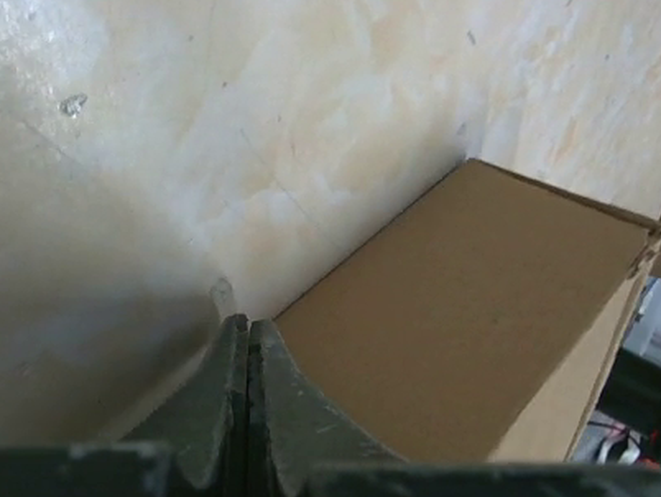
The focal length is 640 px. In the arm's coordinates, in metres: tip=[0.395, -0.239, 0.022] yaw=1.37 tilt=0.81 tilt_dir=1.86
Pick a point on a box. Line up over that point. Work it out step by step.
Box: pixel (466, 333)
Where the gripper would land: (232, 318)
Gap right in the image ≈ 0.042 m
Gap up in the image ≈ -0.005 m
Image right, in the arm's axes = (cos(yaw), sin(yaw)) = (cos(1.37), sin(1.37)) = (0.199, 0.980)
Image up, in the arm's axes = (-sin(yaw), cos(yaw)) = (-0.980, 0.199)
Move = gap right × image right + gap up × image up = 0.042 × (0.199, 0.980) + (-0.005) × (-0.980, 0.199) = (0.013, 0.040) m
Target = tip + move = (0.395, -0.239) + (0.013, 0.040) = (0.408, -0.199) m
Length of the move = √(0.013² + 0.040²) = 0.042 m
Already lined up (within 0.02 m)? 0.042 ≥ 0.02, so no
